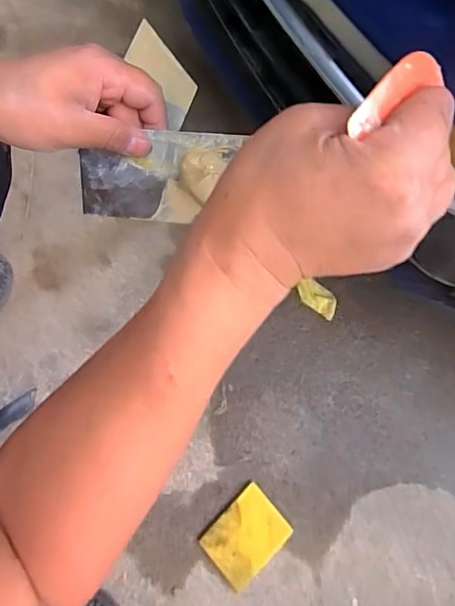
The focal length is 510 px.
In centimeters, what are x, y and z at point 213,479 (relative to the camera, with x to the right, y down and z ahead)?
(-2.6, 21.7, 76.9)

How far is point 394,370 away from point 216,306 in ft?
1.969

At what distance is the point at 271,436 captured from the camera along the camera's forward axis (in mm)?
784

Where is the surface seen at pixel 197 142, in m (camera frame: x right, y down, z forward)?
(-0.022, -0.117, 0.351)

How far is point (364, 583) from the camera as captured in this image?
0.783 meters

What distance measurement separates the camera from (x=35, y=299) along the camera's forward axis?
0.775m

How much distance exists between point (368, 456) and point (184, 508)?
257mm

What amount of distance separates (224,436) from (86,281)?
294 millimetres

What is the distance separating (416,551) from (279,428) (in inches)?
8.55

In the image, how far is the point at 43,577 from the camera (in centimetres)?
31.2

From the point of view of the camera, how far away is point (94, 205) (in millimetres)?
389

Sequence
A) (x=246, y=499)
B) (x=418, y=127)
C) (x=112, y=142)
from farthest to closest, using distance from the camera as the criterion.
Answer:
(x=246, y=499) > (x=112, y=142) > (x=418, y=127)

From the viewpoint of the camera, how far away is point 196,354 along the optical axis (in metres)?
0.278

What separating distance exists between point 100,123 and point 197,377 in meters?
0.175

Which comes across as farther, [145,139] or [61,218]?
[61,218]

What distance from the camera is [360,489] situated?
31.28 inches

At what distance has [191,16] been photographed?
543mm

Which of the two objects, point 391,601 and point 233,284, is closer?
point 233,284

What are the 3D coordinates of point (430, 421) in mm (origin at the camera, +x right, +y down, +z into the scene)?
(267, 140, 800)

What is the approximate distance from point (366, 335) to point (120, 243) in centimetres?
39.3

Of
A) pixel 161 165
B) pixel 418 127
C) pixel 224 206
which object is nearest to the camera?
pixel 418 127

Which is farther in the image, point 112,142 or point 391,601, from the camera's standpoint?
point 391,601

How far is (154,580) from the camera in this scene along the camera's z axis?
753 millimetres
